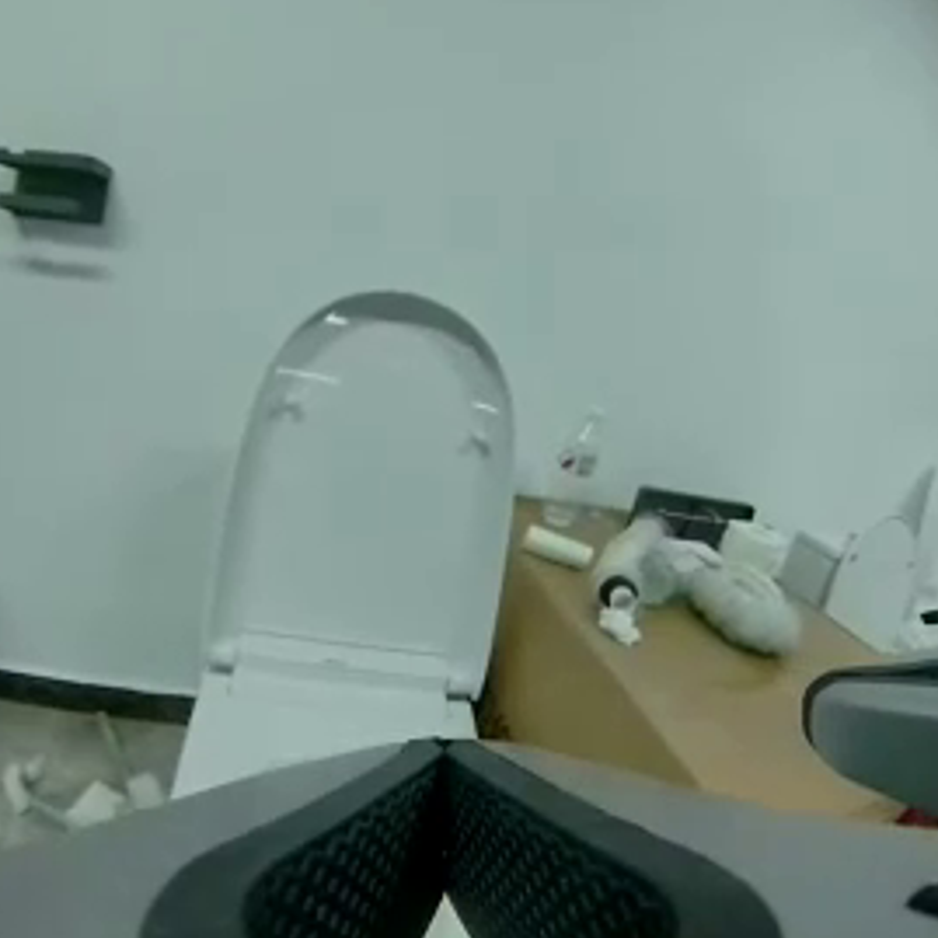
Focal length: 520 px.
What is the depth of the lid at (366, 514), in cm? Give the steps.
Actual size: about 48.1 cm
Endpoints: (351, 645), (392, 295)
Apparent size = sqrt((392 - 351)^2 + (645 - 295)^2) = 352 px
Depth = focal length * actual size / apparent size = 520 * 48.1 / 352 = 71.1 cm
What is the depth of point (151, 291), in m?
0.78
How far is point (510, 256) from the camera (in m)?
0.89
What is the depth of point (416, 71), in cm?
74.8
